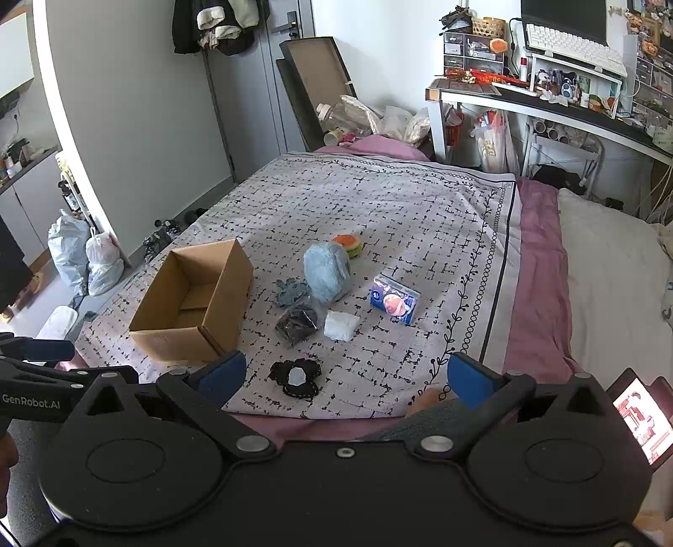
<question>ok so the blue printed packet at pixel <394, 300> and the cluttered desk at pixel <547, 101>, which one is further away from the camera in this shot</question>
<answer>the cluttered desk</answer>
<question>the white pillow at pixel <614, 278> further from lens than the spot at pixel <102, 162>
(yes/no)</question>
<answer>no</answer>
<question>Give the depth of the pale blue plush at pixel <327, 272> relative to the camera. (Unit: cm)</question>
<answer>47.3 cm</answer>
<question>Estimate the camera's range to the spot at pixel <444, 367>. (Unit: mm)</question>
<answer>407 mm</answer>
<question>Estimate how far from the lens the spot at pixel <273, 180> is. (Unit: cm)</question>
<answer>88.5 cm</answer>
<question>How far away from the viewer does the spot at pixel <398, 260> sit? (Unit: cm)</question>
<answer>56.5 cm</answer>
